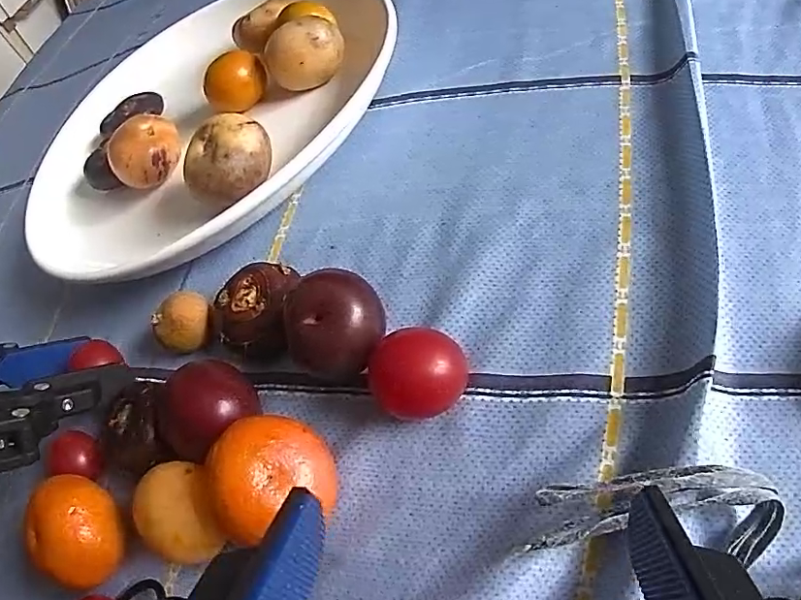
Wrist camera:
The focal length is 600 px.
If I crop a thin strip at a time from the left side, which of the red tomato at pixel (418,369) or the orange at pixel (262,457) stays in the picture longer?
the red tomato

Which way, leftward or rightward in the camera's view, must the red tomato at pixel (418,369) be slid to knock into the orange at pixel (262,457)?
leftward

